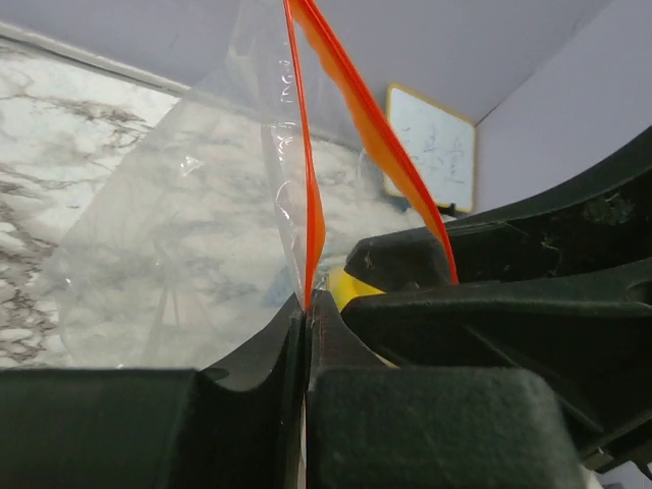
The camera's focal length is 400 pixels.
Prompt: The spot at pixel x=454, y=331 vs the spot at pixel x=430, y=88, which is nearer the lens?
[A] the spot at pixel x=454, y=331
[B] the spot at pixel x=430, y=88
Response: A

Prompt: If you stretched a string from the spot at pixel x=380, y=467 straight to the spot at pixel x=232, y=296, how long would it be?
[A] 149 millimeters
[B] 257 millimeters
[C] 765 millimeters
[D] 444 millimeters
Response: D

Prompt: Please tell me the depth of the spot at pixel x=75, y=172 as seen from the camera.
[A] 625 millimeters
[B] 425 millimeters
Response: B

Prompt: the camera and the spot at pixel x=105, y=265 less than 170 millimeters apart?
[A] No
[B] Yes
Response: A

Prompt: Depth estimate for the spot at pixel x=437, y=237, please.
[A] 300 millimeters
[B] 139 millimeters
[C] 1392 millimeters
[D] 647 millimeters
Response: B

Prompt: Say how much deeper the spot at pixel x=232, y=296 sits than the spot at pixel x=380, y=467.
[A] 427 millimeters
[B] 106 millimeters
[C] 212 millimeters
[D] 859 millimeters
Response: A

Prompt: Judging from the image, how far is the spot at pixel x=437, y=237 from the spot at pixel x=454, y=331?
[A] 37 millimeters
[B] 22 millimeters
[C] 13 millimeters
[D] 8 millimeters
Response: A

